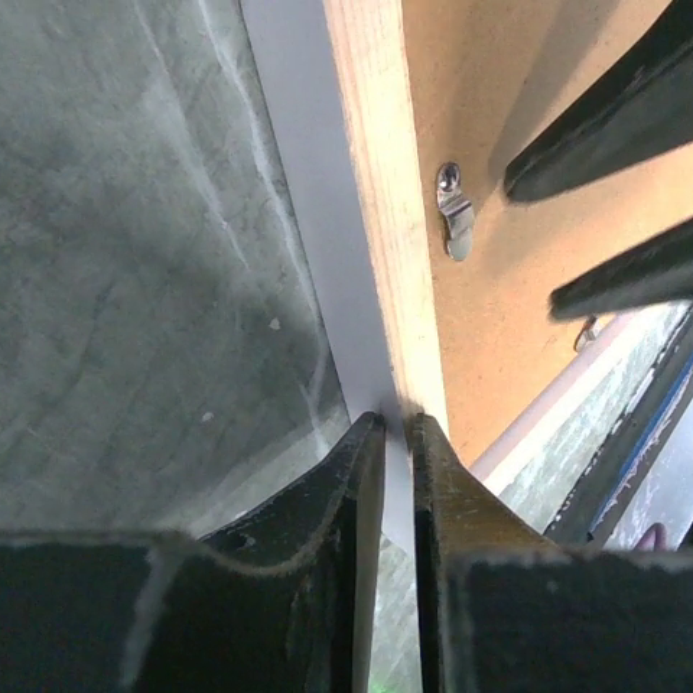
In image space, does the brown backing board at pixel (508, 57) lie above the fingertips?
Yes
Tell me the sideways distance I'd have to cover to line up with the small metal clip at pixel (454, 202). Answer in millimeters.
Right by 13 millimeters
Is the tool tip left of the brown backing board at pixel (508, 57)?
Yes
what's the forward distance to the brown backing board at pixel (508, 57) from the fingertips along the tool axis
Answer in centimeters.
6.0 centimeters
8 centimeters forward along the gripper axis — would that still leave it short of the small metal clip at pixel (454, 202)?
No
